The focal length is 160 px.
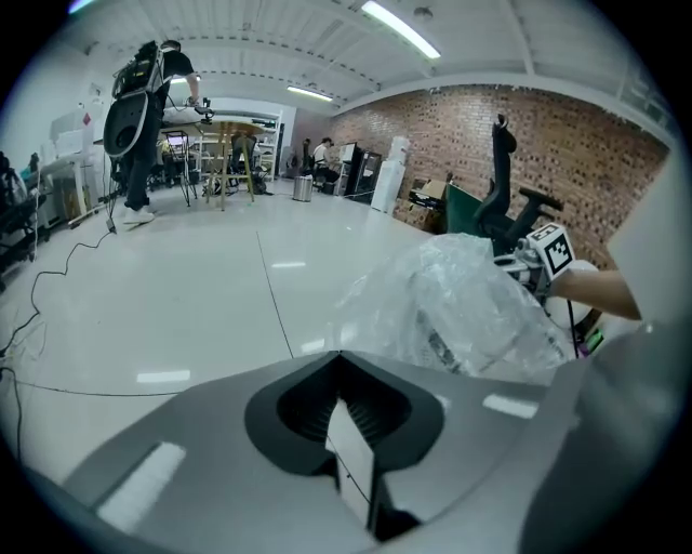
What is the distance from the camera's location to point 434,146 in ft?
6.421

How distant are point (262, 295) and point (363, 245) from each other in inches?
28.12

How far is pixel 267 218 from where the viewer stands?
1.125 metres

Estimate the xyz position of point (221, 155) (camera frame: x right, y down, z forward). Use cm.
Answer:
(-303.4, -303.4, 300.8)

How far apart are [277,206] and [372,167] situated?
230.8 cm

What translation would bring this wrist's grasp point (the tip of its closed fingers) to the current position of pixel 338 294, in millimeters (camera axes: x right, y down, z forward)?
(-16, 13, 437)

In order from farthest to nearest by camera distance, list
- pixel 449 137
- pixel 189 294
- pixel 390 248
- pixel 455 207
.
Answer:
pixel 449 137 > pixel 455 207 > pixel 390 248 > pixel 189 294

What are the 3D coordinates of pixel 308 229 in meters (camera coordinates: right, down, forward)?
(-0.216, -0.300, 1.050)

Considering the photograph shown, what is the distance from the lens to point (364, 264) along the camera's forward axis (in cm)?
78.2

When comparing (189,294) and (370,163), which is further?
(370,163)

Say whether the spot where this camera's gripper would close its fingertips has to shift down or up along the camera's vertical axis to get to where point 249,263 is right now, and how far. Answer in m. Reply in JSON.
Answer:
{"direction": "up", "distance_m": 0.099}

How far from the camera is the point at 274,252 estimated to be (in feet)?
2.306

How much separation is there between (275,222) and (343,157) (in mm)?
3169

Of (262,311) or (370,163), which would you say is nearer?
(262,311)

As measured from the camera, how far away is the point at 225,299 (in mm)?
417

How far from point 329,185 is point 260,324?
11.757 feet

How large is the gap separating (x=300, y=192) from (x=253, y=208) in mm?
793

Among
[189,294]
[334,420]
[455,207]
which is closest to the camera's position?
[334,420]

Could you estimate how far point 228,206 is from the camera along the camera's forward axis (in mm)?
1277

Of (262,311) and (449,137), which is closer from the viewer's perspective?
(262,311)

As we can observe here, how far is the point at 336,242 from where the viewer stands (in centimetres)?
94.9

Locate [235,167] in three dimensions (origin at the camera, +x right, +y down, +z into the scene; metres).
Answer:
(-2.138, -2.181, 2.596)

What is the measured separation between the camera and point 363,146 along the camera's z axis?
3.214m

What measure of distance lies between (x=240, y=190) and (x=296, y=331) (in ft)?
8.448

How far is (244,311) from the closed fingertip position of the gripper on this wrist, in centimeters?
39.9

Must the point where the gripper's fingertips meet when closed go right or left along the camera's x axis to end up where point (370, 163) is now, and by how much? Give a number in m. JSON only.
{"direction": "right", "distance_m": 0.559}

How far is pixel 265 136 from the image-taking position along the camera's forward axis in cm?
333.0
